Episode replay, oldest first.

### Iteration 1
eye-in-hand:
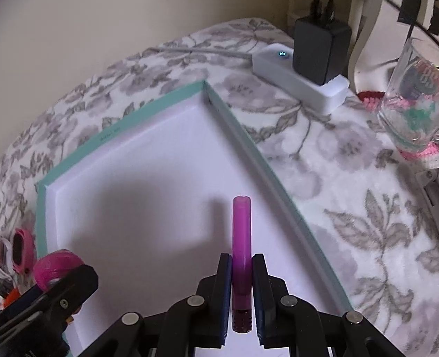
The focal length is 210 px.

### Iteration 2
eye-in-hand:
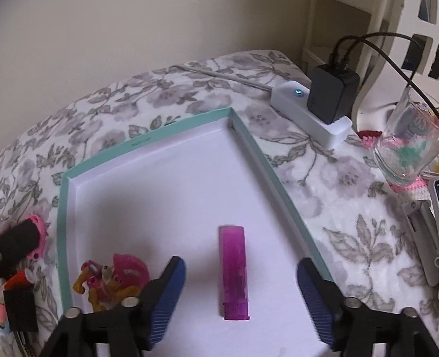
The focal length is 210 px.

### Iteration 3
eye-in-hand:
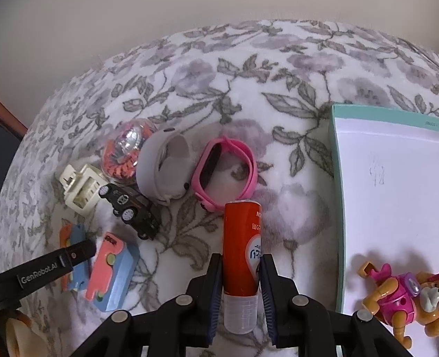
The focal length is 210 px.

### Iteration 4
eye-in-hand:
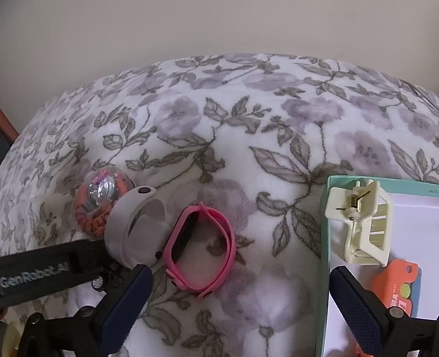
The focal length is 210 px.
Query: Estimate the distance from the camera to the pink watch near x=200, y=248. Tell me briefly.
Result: Approximately 15.4 cm.
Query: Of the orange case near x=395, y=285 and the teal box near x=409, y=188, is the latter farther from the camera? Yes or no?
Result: yes
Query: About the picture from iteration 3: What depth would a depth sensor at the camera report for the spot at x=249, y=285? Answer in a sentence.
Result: Its depth is about 10.0 cm.
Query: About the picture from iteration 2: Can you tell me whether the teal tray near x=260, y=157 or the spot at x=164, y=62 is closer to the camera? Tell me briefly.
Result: Closer: the teal tray near x=260, y=157
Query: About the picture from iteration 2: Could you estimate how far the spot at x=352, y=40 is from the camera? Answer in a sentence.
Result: It's roughly 40.9 cm from the lens.
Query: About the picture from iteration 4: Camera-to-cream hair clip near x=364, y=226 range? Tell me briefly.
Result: Approximately 9.8 cm.
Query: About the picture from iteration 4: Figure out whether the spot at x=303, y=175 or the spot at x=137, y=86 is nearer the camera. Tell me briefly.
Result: The spot at x=303, y=175, I think.
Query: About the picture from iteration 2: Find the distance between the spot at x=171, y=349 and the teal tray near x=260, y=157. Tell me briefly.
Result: Just about 19.7 cm.
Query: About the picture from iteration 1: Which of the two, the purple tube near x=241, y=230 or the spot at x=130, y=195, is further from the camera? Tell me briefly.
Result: The spot at x=130, y=195, by depth.
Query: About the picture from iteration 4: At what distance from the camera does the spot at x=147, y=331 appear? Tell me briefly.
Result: Roughly 12.4 cm from the viewpoint.
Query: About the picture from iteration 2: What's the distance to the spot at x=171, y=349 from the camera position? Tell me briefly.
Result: Looks like 13.2 cm.
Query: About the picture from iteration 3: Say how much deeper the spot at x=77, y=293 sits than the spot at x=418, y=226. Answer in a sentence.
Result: The spot at x=77, y=293 is 6.6 cm farther back.
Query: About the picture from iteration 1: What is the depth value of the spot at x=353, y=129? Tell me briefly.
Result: 18.5 cm, roughly.
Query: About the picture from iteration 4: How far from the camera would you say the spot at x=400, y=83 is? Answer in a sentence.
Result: It's roughly 22.9 cm from the lens.
